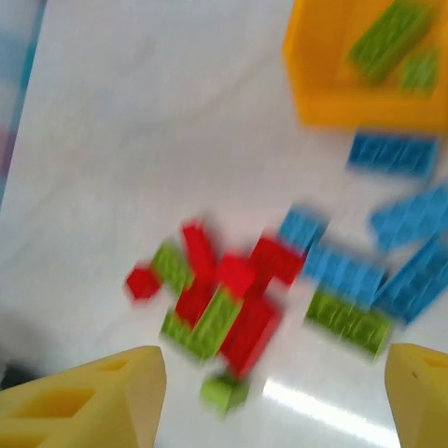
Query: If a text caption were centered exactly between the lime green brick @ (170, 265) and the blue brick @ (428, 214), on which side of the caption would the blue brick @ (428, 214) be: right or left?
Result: right
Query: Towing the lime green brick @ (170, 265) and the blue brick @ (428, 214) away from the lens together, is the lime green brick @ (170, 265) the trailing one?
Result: no
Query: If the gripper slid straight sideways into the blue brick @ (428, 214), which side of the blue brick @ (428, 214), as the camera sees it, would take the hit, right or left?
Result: left
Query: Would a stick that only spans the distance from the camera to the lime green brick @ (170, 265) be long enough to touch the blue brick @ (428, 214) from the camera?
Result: yes
